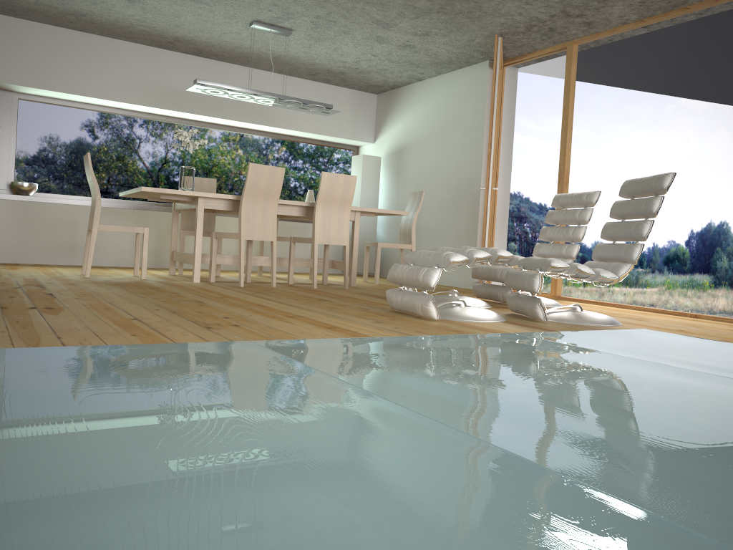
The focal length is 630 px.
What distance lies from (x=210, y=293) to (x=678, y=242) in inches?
143

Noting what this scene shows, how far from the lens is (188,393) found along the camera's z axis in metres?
1.62

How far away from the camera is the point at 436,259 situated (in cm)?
370

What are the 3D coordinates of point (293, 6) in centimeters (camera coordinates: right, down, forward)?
(-64, -218, 556)

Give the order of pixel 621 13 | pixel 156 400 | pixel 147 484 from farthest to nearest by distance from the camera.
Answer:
pixel 621 13, pixel 156 400, pixel 147 484

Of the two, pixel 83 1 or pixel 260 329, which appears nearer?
pixel 260 329

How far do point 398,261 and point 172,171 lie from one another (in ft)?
9.73

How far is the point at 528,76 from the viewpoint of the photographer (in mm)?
21081

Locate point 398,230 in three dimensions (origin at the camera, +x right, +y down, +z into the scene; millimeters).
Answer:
(404, -326, 8053)

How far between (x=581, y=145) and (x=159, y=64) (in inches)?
181

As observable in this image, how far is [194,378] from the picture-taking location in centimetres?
179

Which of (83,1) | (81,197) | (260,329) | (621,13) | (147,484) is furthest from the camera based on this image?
(81,197)

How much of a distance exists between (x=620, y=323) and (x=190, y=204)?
3.64 meters

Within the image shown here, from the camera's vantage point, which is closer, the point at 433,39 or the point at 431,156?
the point at 433,39

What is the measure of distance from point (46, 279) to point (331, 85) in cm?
465

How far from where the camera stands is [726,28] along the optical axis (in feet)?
15.7

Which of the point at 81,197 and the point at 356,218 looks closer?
the point at 356,218

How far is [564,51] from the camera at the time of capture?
6312mm

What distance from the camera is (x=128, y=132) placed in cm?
734

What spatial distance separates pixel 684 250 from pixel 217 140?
17.8 feet

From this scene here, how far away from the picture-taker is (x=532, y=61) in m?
6.70

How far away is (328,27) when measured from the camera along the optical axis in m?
6.04

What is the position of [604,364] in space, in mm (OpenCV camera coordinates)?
(920, 421, 2453)
